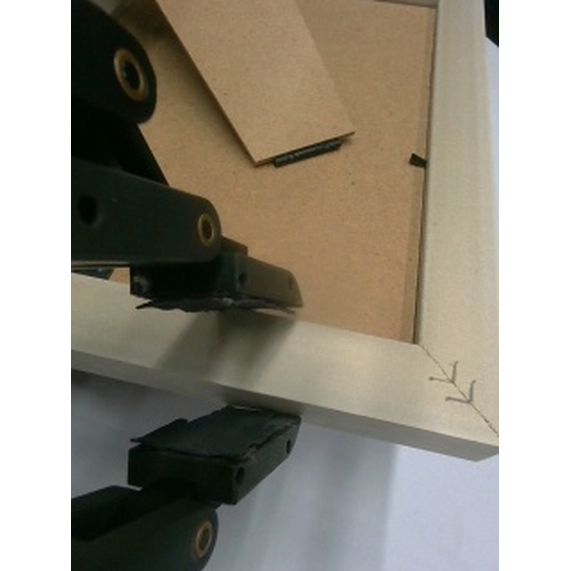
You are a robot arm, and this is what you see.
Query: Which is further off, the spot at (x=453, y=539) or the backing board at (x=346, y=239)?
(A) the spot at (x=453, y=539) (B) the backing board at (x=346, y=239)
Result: A
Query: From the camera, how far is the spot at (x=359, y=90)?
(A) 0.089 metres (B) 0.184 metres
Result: B
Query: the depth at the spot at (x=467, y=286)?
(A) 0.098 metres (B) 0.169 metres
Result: A
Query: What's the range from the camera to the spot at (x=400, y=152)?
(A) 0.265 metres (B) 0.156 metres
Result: B
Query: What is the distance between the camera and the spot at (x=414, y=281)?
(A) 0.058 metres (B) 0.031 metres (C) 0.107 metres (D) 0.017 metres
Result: C
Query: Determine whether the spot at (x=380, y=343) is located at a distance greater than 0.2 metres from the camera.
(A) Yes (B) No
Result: B
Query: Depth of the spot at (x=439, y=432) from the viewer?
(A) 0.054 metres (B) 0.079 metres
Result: B
